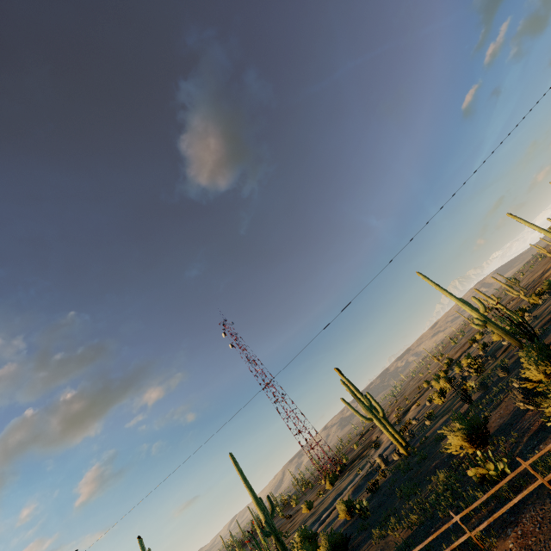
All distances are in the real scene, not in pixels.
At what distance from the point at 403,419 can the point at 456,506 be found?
2539 inches

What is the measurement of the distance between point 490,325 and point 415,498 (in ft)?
53.9

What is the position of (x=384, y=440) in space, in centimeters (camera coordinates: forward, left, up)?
(5838, -2308, -3493)

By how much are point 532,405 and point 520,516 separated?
8090mm

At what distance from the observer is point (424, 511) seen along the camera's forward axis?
1303cm

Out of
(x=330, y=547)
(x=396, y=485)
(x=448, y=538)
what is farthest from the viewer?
(x=396, y=485)

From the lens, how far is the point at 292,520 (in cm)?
6956

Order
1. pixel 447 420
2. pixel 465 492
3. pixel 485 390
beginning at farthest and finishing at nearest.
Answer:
pixel 447 420 > pixel 485 390 > pixel 465 492

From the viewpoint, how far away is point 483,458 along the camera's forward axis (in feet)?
33.3

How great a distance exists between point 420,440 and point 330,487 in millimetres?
43485

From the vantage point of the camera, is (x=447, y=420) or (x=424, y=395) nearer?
(x=447, y=420)

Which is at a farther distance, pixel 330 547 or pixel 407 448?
pixel 407 448

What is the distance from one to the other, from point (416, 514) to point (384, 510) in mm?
5155

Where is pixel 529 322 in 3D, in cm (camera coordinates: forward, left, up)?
(3494, -3226, -595)

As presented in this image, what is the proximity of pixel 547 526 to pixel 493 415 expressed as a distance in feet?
40.3

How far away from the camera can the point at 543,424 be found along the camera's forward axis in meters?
11.0

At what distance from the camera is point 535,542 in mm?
6418

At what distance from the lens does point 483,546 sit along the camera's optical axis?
305 inches

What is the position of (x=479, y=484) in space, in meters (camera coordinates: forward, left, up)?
(11.03, -8.19, -8.36)

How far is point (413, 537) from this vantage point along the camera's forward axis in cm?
1177

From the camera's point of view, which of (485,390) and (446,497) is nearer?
(446,497)

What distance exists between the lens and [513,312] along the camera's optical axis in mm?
41438

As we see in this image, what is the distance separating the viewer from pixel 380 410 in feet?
91.2
